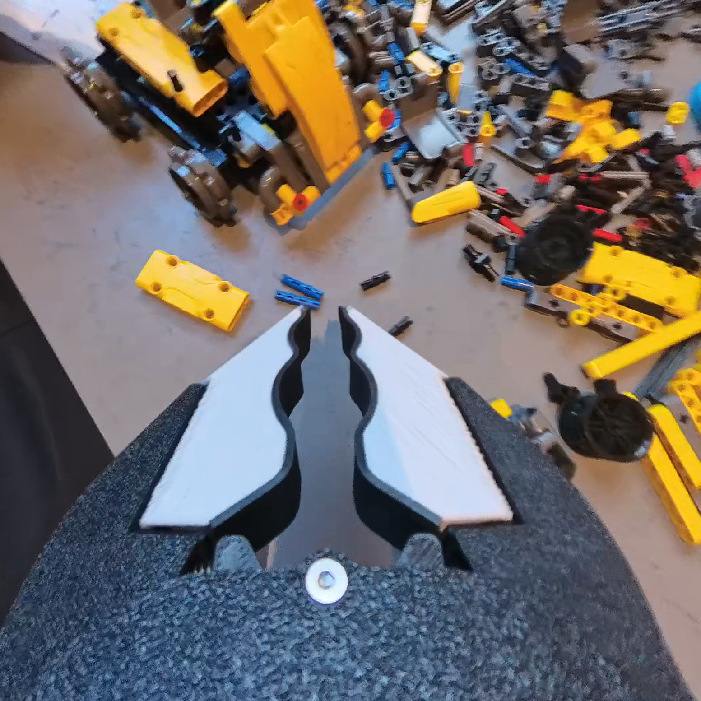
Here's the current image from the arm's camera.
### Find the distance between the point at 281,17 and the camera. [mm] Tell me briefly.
139 millimeters or so.

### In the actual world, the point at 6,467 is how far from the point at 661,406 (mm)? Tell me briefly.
Looks like 398 millimeters.

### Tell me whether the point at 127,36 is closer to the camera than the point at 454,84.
yes

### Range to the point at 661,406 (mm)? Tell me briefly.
It's roughly 186 millimeters from the lens.

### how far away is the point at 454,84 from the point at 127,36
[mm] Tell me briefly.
Roughly 179 millimeters in a straight line.

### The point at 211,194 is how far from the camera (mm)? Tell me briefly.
I'd say 172 millimeters.

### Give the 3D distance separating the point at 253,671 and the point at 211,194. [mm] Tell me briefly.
Somewhere around 181 millimeters.

